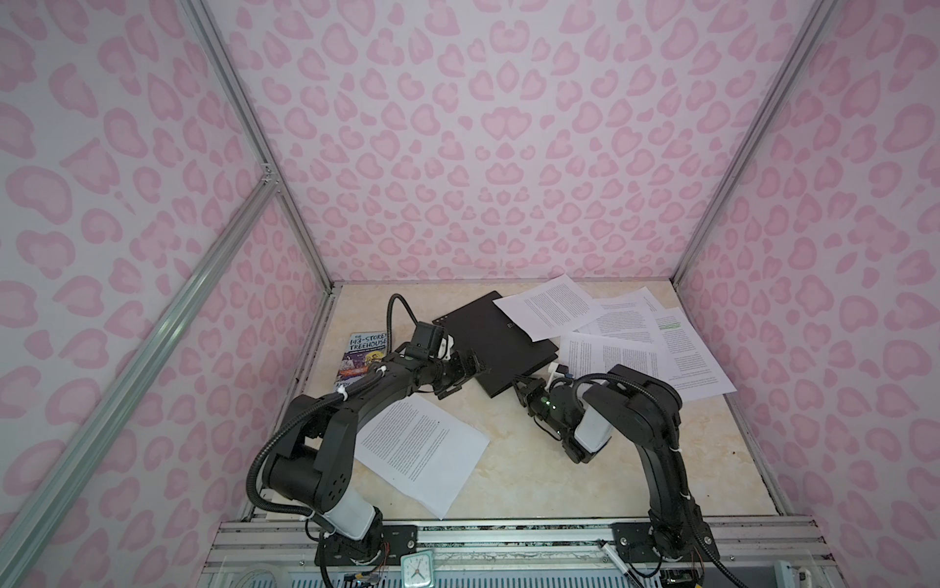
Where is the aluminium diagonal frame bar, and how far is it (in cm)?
(146, 347), 59.5 cm
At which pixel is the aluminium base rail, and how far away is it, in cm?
(260, 550), 76.3 cm
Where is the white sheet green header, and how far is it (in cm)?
(692, 361), 103.0 cm
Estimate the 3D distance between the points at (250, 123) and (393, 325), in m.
0.587
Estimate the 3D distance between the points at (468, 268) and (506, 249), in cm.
14.7
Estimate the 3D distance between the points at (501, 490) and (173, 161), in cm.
92.6
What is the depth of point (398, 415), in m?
0.936
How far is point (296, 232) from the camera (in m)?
1.072
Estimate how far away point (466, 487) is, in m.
0.824
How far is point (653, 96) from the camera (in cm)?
84.3
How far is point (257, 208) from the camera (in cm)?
85.4
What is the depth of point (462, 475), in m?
0.837
